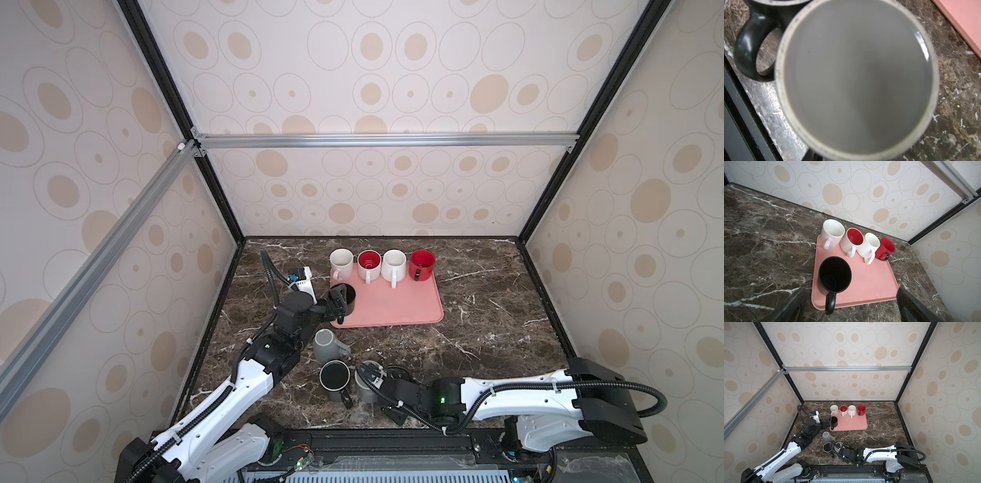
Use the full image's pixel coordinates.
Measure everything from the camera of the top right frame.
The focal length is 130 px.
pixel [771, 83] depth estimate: 0.152 meters.
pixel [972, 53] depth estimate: 0.209 meters.
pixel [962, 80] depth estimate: 0.200 meters.
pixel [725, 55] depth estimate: 0.147 meters.
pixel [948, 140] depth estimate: 0.185 meters.
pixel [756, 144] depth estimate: 0.143 meters.
